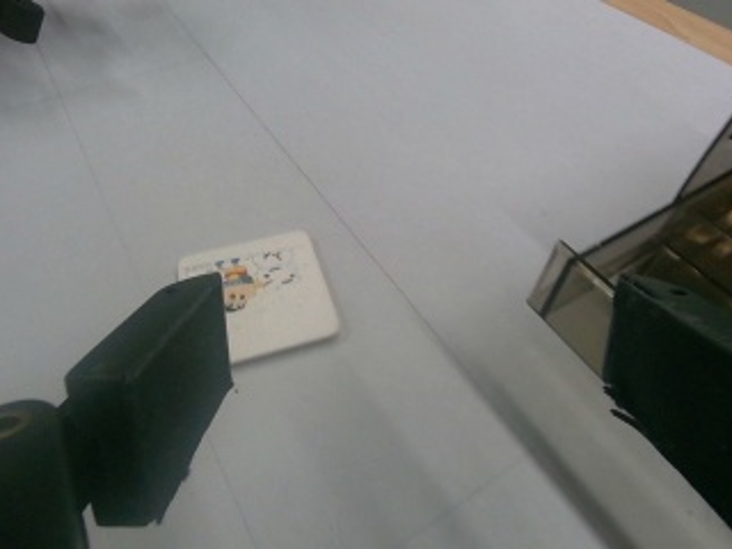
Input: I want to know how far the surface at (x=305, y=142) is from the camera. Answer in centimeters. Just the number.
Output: 27.0
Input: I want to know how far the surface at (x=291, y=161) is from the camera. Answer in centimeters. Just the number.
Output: 26.0
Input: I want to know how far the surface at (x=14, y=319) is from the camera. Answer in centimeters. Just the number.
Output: 19.8
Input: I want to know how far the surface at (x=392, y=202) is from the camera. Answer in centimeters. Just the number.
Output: 24.2
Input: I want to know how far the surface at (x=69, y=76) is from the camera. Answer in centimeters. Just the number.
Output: 30.5
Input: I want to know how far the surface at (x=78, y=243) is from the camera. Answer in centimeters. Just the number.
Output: 22.3
